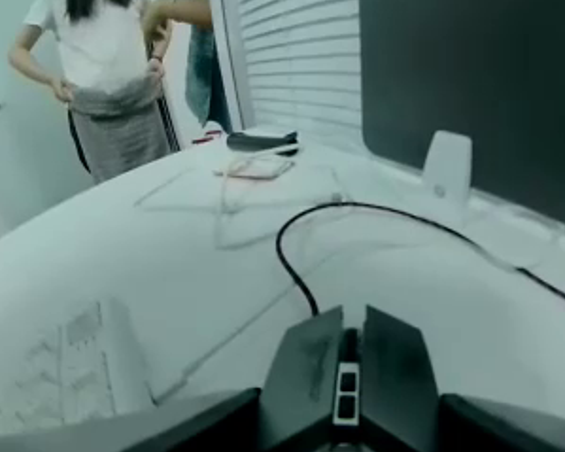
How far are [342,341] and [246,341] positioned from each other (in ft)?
0.187

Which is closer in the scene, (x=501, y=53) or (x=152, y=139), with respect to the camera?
(x=501, y=53)

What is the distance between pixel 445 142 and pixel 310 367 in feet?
0.659

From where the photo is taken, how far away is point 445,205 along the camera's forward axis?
21.2 cm

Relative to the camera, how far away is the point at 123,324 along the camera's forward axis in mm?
171

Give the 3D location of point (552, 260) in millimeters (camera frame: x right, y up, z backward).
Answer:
(180, -20, -137)

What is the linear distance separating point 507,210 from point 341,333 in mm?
182

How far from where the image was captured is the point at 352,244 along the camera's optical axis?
194 mm

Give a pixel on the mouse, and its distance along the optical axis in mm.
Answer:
(344, 418), 84 mm

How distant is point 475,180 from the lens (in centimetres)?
19.7

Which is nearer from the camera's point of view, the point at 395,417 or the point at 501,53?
the point at 395,417

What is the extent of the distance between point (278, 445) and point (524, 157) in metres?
0.225

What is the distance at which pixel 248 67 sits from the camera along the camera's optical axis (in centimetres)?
52.7

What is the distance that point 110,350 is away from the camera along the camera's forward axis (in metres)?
0.154

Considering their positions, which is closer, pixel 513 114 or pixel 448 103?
pixel 513 114

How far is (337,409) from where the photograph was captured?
87 mm

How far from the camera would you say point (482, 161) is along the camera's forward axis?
0.185m

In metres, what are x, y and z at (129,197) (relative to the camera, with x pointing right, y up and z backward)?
(-0.196, 0.038, -0.359)
